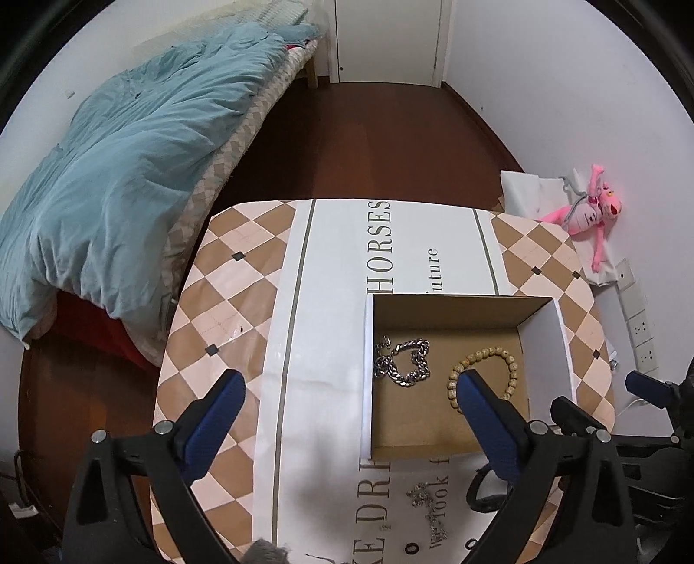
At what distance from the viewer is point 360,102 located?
1431 mm

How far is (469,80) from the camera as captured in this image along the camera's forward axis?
120.6 centimetres

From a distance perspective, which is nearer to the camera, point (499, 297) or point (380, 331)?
point (499, 297)

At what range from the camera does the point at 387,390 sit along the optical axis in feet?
0.748

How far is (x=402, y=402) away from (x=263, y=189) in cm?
103.3

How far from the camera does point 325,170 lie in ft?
3.470

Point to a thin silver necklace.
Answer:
(427,510)

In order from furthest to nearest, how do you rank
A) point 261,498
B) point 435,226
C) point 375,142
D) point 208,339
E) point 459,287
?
point 375,142 → point 435,226 → point 459,287 → point 208,339 → point 261,498

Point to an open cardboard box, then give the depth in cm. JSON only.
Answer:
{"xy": [545, 343], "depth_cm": 19.8}

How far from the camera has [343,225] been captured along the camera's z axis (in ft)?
1.050

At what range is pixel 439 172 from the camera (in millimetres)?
1054

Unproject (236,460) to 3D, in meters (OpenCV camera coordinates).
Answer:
(-0.105, 0.154, 0.197)

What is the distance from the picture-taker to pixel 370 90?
1.551 meters

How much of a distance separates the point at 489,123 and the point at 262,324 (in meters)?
1.641

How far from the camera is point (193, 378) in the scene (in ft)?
0.768

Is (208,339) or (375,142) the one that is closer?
(208,339)

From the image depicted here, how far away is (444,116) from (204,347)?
179.5 centimetres

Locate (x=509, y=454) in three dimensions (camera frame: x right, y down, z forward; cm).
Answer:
(5.0, 4.9, 6.1)

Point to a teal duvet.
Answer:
[113, 182]

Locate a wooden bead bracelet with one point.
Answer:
(484, 375)

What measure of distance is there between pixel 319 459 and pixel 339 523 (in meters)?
0.067

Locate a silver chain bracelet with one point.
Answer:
[404, 362]
